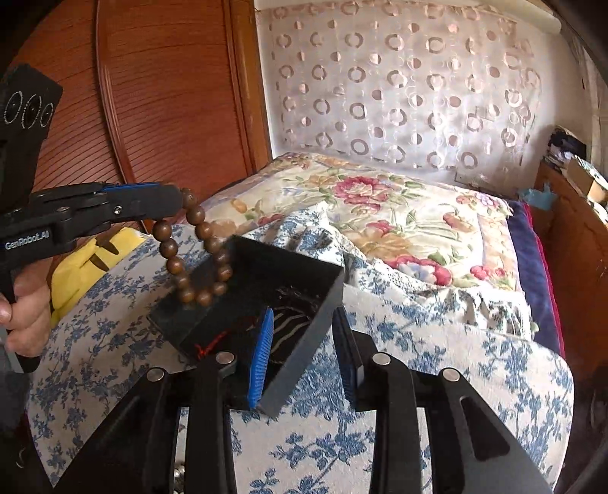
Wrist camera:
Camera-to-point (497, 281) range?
54.2 centimetres
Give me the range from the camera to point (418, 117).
141.0 centimetres
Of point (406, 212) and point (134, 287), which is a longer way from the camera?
point (406, 212)
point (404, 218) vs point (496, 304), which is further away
point (404, 218)
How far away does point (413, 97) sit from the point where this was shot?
132.0 centimetres
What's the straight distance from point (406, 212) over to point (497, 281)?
45.7 centimetres
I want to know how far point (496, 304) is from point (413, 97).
161.9 centimetres
